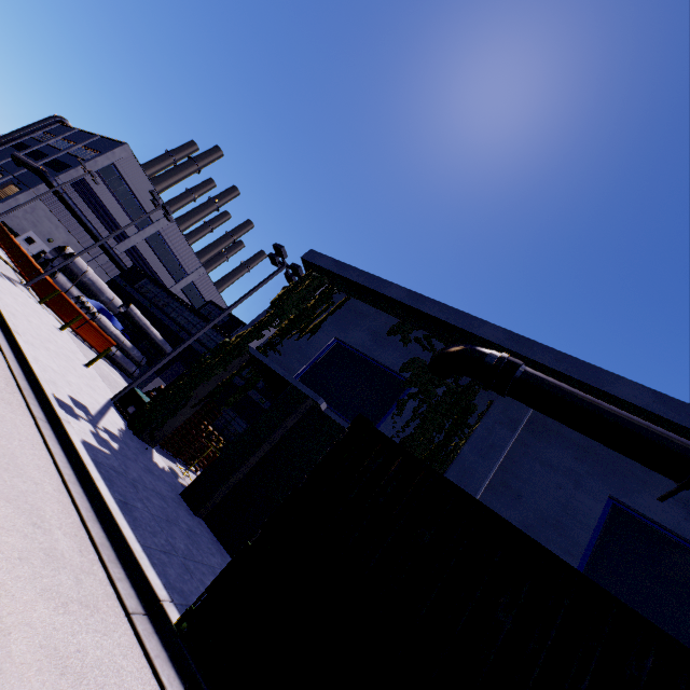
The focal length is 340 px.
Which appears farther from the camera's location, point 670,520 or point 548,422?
point 548,422

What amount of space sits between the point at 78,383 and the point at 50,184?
32.0m

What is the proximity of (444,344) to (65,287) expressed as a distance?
28.9 metres

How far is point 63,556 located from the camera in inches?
183

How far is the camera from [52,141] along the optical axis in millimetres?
43375

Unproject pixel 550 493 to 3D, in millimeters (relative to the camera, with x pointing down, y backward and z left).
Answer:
(4005, -9320, -5548)

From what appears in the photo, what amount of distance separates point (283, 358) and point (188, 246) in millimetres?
38960

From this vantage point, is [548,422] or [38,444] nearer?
[38,444]

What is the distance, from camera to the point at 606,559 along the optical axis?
27.3 feet

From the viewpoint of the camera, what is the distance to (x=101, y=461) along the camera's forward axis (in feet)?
25.2

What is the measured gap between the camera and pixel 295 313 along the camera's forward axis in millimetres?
14898

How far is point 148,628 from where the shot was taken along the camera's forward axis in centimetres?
475

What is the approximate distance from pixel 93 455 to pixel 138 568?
331 centimetres

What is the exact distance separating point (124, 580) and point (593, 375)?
38.9 ft

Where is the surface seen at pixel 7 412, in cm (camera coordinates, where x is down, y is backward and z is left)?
(130, -664, 651)

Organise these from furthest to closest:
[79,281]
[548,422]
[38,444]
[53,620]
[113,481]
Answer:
[79,281], [548,422], [113,481], [38,444], [53,620]

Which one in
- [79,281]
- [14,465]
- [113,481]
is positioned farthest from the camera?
[79,281]

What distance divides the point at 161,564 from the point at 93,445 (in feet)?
12.0

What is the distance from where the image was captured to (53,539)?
15.6ft

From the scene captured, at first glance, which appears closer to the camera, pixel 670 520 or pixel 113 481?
pixel 113 481

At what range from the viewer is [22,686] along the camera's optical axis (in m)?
2.93

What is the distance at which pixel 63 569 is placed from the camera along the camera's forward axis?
4.45 meters

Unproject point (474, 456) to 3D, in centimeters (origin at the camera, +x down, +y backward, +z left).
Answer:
(317, -980, -369)
